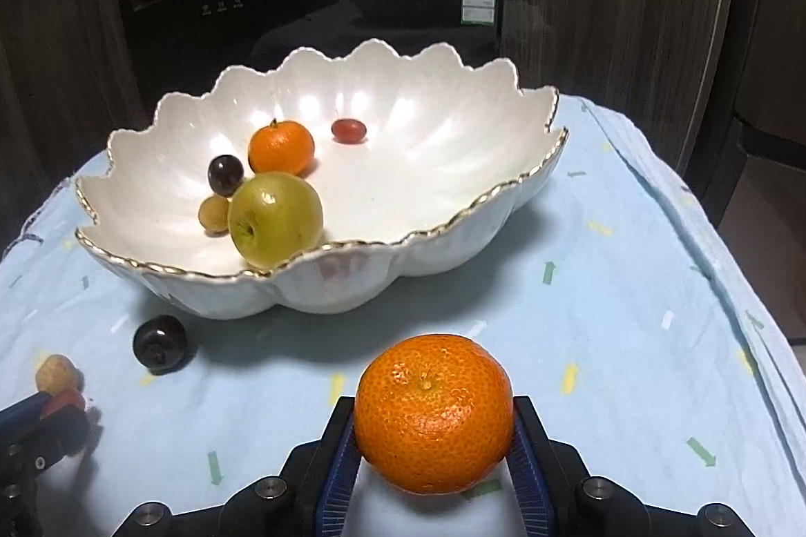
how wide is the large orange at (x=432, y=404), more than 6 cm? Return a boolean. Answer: False
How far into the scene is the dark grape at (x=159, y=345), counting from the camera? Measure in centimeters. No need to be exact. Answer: About 16 cm.
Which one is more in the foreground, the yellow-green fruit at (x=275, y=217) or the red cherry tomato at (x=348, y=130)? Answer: The yellow-green fruit.
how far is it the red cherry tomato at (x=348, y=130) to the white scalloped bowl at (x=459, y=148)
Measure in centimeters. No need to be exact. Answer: About 9 cm.
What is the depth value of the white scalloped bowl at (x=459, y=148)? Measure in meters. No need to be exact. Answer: About 0.28 m.
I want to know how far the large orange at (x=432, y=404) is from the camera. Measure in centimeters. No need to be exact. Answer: About 10 cm.
